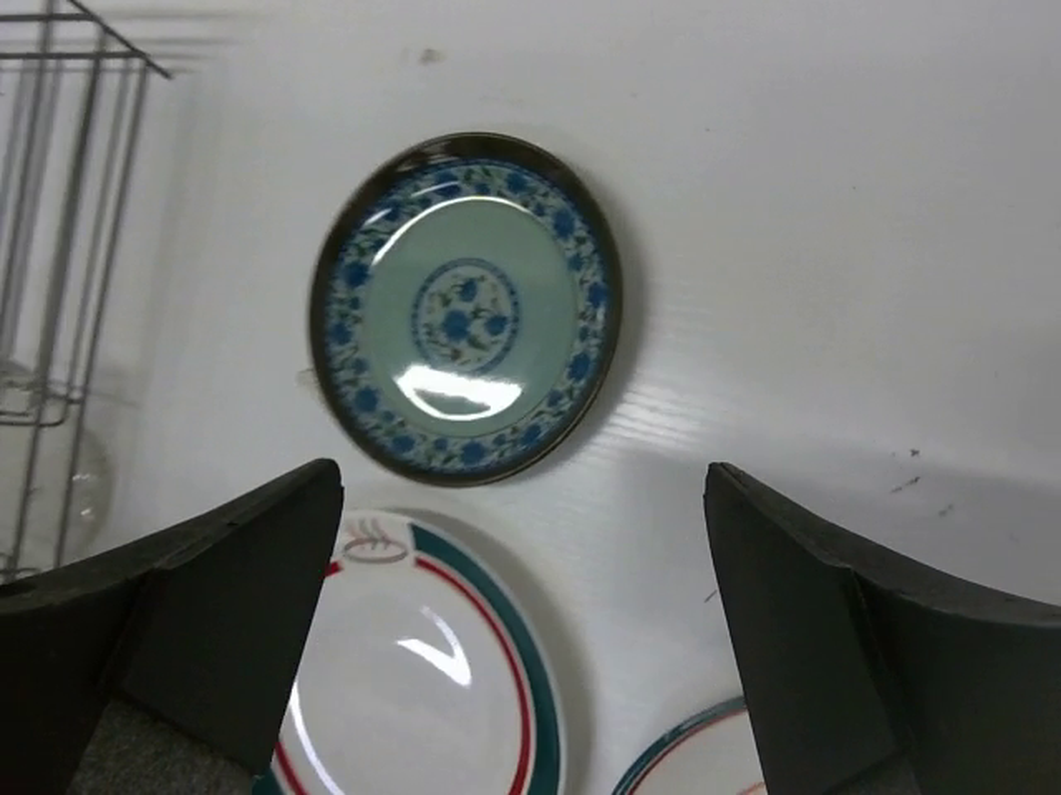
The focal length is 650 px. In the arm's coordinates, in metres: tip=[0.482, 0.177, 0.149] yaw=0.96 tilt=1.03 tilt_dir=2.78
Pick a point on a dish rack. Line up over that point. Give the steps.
Dish rack: pixel (75, 78)
Going straight down, the gripper lands at: (647, 470)
Error right in the image ≈ -0.349 m
Error up in the image ≈ 0.238 m
Image right, in the arm's axes = (cos(yaw), sin(yaw)) = (cos(0.96), sin(0.96)) = (0.574, 0.819)
Image up, in the arm's axes = (-sin(yaw), cos(yaw)) = (-0.819, 0.574)
Move = error right × image right + error up × image up = -0.349 × (0.574, 0.819) + 0.238 × (-0.819, 0.574) = (-0.395, -0.149) m
Target = tip + move = (0.482, 0.177) + (-0.395, -0.149) = (0.087, 0.028) m
Length of the move = √((-0.395)² + (-0.149)²) = 0.422 m
Already lined up (within 0.02 m)? 0.422 ≥ 0.02, so no
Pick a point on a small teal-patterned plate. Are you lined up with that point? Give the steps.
Small teal-patterned plate: pixel (466, 305)
Going straight down, the gripper lands at: (647, 470)
Error right in the image ≈ -0.078 m
Error up in the image ≈ 0.073 m
Image right, in the arm's axes = (cos(yaw), sin(yaw)) = (cos(0.96), sin(0.96)) = (0.574, 0.819)
Image up, in the arm's axes = (-sin(yaw), cos(yaw)) = (-0.819, 0.574)
Move = error right × image right + error up × image up = -0.078 × (0.574, 0.819) + 0.073 × (-0.819, 0.574) = (-0.105, -0.022) m
Target = tip + move = (0.482, 0.177) + (-0.105, -0.022) = (0.377, 0.155) m
Length of the move = √((-0.105)² + (-0.022)²) = 0.107 m
Lined up (within 0.02 m)? 0.107 ≥ 0.02, so no
